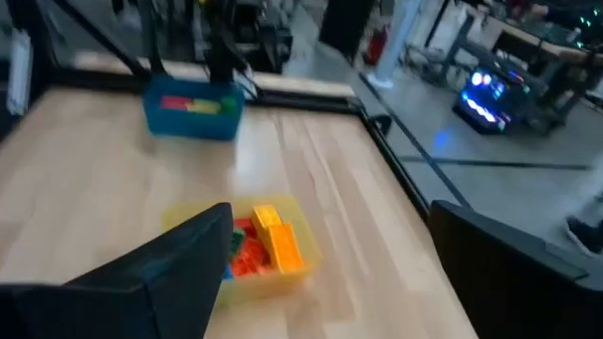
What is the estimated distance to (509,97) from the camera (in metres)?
3.044

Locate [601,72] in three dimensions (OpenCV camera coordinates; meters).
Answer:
(2.692, -0.876, 2.899)

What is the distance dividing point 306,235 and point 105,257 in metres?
0.260

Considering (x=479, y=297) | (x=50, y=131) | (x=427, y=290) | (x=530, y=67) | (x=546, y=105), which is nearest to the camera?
(x=479, y=297)

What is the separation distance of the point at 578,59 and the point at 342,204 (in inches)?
125.07

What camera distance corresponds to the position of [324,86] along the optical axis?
38.52 inches

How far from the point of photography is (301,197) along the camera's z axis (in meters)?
0.577

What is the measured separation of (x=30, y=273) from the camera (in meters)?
0.369

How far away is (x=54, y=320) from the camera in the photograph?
39mm

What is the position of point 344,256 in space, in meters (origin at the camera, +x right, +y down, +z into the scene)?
(0.066, 0.134, 0.497)

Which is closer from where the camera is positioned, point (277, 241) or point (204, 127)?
point (277, 241)

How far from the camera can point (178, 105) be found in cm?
66.0

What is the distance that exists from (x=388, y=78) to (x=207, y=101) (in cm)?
339.9

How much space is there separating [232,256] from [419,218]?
362 mm

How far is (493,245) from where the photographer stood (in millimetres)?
77

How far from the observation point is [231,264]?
0.412 meters

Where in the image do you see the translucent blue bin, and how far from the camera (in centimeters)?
[194,122], 62.4 centimeters

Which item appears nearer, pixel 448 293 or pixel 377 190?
pixel 448 293
